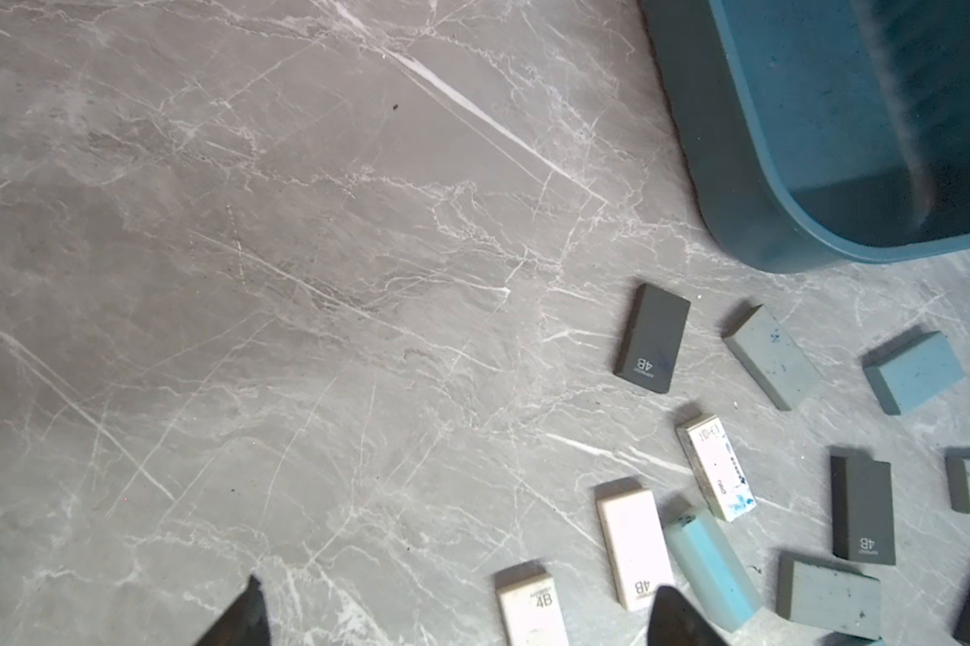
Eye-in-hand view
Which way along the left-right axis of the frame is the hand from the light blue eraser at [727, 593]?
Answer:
left
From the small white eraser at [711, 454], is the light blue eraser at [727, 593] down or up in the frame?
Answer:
down
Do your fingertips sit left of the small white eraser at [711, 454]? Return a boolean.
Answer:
True
